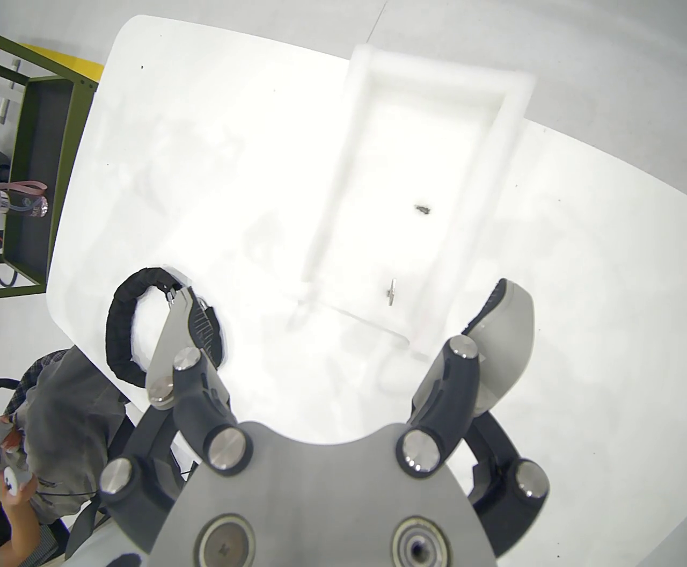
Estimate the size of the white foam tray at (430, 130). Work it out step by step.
Real size ≈ 25.8 cm
Edge pixels: (365, 320), (445, 62)
Apparent size = √((445 − 365)² + (320 − 62)²) = 270 px
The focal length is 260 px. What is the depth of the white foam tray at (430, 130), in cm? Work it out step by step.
Depth = focal length × real size ÷ apparent size = 260 × 25.8 ÷ 270 = 24.8 cm
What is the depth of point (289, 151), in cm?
31.0
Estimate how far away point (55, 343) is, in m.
1.45
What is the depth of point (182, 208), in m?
0.37
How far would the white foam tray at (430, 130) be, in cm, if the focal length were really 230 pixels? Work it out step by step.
Depth = focal length × real size ÷ apparent size = 230 × 25.8 ÷ 270 = 22.0 cm
